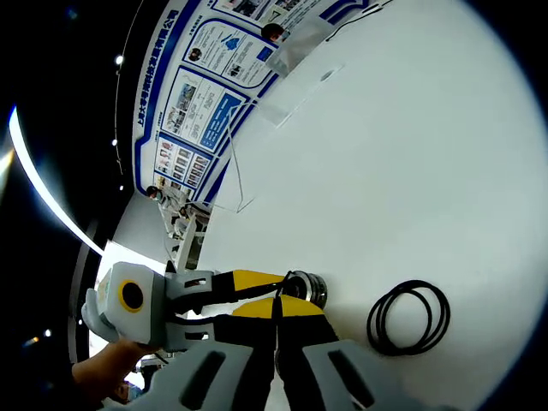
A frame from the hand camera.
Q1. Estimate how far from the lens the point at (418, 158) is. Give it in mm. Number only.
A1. 104

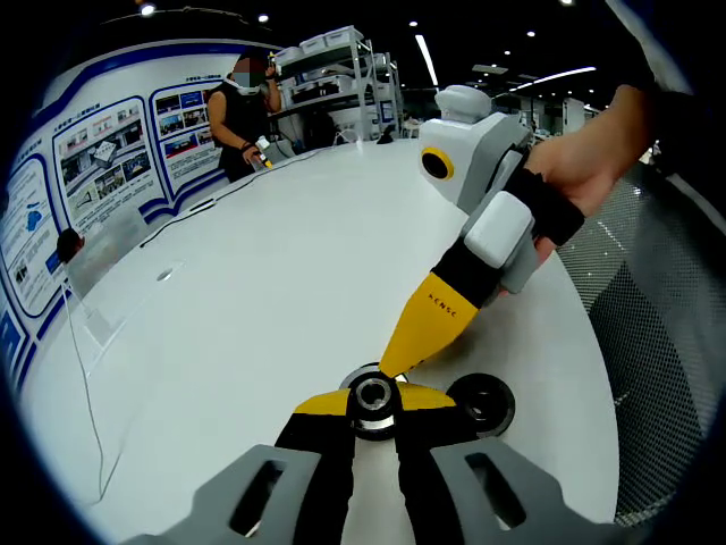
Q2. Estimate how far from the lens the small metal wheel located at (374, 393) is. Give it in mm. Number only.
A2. 124

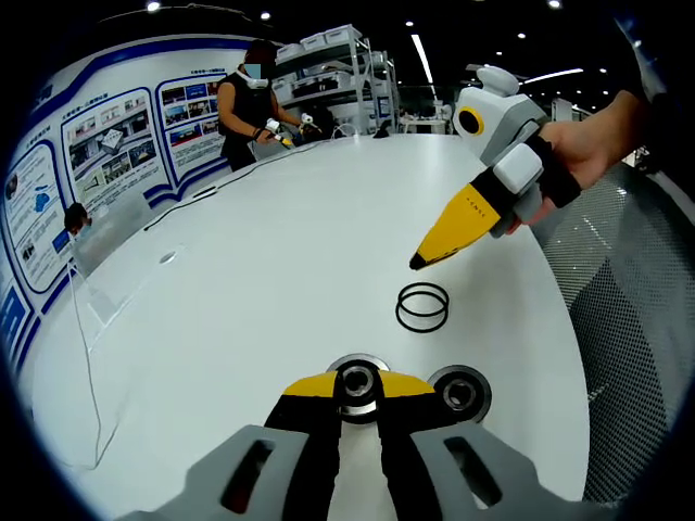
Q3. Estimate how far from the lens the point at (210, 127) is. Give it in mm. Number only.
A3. 1744

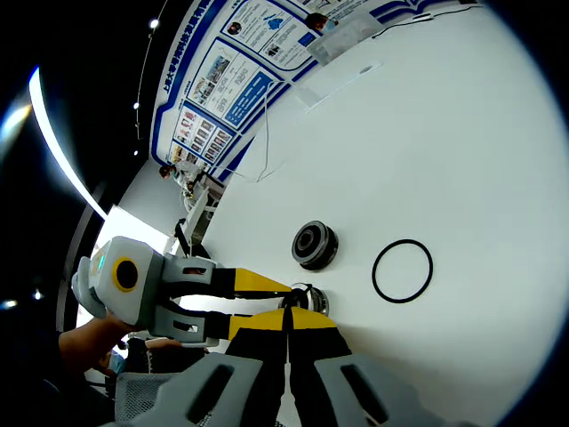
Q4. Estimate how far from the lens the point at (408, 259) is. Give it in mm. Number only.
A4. 105

